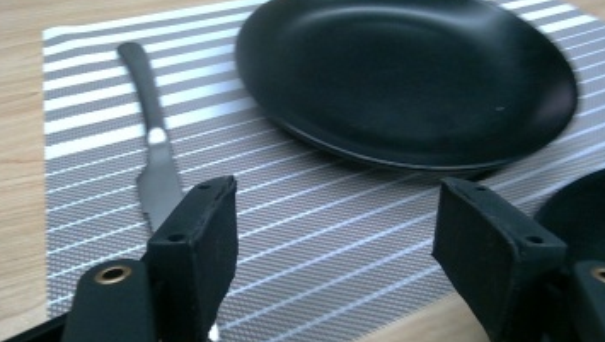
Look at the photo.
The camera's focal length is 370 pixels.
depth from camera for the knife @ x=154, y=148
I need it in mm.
204

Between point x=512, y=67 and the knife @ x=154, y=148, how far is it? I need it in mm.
239

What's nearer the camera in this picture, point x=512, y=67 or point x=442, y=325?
point x=442, y=325

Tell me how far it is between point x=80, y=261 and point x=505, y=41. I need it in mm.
299

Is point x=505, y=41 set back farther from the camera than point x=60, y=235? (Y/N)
Y

